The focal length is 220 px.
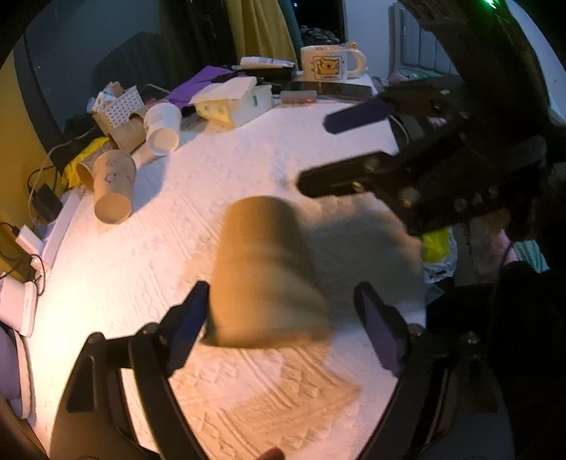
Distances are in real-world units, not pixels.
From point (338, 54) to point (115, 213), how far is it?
0.458 m

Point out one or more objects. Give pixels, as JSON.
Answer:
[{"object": "plain brown paper cup", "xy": [264, 272]}]

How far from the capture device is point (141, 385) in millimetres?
42

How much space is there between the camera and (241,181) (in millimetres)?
227

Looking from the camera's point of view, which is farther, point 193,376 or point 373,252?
point 373,252

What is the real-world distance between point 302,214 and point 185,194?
13.7cm

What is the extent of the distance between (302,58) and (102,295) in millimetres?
514

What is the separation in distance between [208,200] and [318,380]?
192 mm

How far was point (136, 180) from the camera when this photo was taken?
27.2cm

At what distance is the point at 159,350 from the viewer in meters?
0.064

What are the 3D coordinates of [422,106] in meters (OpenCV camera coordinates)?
(0.096, -0.084, 0.107)

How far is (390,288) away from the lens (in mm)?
139

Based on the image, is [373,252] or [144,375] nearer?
[144,375]

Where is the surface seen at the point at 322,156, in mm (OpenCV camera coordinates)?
(46, -81, 232)

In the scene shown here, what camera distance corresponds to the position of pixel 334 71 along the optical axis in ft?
1.104

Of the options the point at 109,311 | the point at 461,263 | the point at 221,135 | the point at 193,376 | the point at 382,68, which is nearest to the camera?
the point at 193,376

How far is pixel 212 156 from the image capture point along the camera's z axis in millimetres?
265

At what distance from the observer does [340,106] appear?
11.81 inches
